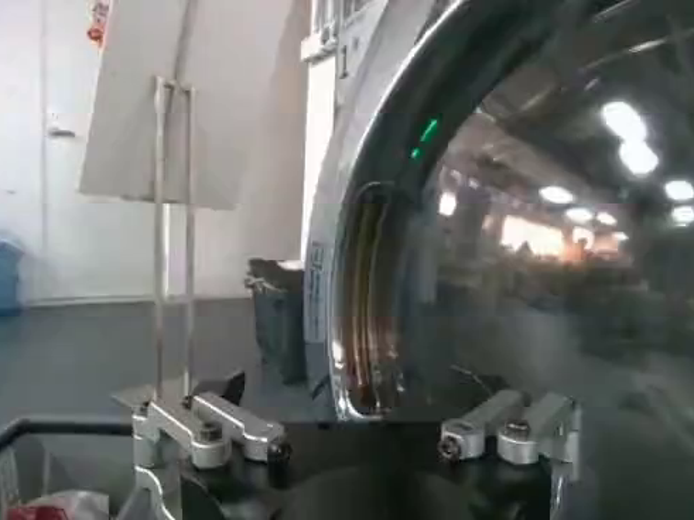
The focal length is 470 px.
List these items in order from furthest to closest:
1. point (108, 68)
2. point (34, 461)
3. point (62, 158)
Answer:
point (62, 158) → point (108, 68) → point (34, 461)

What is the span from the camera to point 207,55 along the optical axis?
1.512 meters

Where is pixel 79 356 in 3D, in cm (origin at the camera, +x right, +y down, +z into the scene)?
(-115.2, 41.7, 195.4)

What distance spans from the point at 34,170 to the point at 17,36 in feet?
2.547

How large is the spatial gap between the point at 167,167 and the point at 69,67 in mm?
1952

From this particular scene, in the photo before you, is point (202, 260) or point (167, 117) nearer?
point (167, 117)

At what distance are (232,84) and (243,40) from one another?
0.486 feet

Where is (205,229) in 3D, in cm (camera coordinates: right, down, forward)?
(-98.2, -20.9, 321.4)

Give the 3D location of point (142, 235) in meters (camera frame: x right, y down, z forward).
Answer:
(-1.413, -0.169, 3.167)

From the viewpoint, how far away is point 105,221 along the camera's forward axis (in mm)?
3029

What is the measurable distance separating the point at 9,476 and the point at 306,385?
3.483 ft

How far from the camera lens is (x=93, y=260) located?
3.016 metres

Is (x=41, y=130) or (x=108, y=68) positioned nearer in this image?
(x=108, y=68)

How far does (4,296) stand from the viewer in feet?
8.735

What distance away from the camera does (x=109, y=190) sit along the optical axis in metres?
1.406

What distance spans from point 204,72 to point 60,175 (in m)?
1.892

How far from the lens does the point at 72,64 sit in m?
2.844

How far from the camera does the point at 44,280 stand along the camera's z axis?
2868mm

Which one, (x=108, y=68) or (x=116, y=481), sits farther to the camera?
(x=108, y=68)

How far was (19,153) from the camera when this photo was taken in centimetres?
273.4

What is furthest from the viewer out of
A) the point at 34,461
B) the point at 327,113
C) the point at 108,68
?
the point at 327,113

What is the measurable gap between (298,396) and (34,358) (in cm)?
116.1

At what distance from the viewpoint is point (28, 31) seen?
271.0 cm
